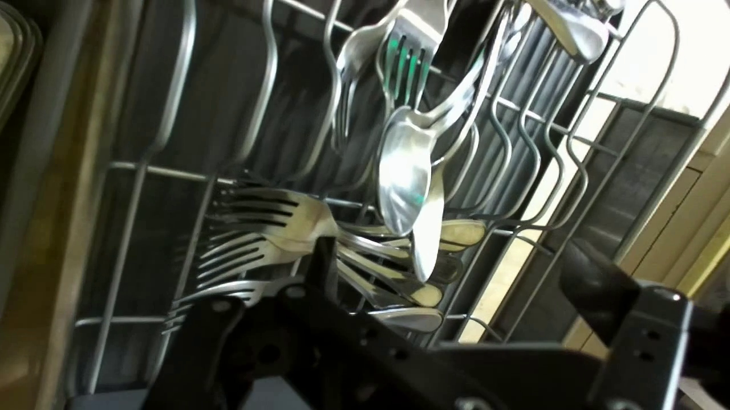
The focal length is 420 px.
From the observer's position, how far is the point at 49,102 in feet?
0.575

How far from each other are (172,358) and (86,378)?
0.186 m

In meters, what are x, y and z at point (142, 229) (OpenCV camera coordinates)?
(-0.114, 0.012, 0.210)

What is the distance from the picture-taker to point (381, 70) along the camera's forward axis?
0.204 meters

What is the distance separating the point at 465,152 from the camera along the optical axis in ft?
0.816

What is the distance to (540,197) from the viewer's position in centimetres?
33.0

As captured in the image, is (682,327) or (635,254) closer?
(682,327)

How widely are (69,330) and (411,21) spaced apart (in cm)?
18.9

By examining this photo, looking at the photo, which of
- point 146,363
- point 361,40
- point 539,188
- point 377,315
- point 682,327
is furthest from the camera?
point 539,188

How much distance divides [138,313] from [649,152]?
338 millimetres

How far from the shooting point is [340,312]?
0.325 feet

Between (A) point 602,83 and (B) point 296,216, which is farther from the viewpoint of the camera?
(A) point 602,83

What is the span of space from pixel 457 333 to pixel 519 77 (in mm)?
223

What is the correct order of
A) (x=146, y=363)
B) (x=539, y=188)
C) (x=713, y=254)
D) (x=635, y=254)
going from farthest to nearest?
(x=635, y=254) > (x=713, y=254) > (x=539, y=188) > (x=146, y=363)

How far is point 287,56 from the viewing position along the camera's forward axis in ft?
0.696

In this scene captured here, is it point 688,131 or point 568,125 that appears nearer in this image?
point 688,131

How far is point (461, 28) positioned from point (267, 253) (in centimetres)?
16.5

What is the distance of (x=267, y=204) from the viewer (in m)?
0.214

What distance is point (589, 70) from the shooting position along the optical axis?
0.980 ft

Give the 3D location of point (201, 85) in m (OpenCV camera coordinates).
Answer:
(-0.080, -0.058, 0.200)

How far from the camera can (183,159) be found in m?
0.208

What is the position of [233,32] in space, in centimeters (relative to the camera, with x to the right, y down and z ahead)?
(-6.3, -8.2, 19.6)

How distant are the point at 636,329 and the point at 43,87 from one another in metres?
0.231
